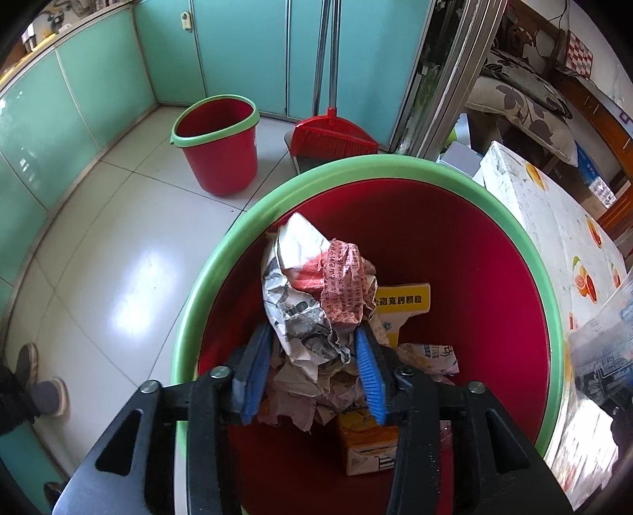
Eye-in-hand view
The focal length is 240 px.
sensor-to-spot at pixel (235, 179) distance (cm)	66
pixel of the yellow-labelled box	(404, 301)
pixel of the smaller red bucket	(218, 147)
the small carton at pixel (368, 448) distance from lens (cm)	16
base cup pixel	base cup not found
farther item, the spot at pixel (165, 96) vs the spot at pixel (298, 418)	spot at pixel (165, 96)
